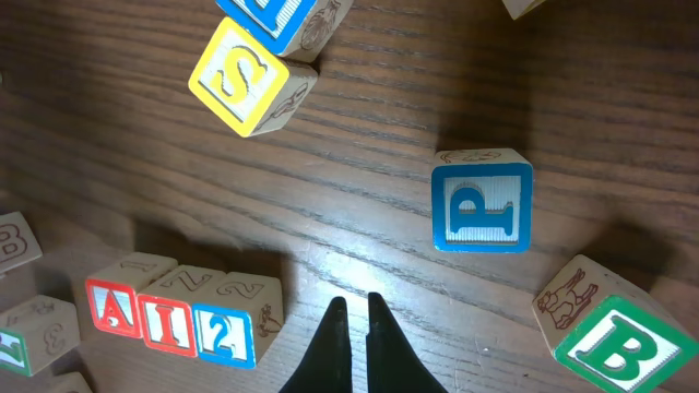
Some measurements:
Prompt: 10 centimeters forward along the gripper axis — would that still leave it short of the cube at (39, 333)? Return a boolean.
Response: false

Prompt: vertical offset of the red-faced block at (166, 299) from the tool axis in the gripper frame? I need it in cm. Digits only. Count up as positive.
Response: -3.7

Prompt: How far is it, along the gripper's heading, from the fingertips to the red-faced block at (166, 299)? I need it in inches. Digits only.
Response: 2.0

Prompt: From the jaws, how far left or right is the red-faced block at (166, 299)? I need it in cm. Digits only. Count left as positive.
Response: +8.1

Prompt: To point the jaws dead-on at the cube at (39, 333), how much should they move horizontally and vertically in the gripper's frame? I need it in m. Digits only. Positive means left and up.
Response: [+0.177, -0.086]

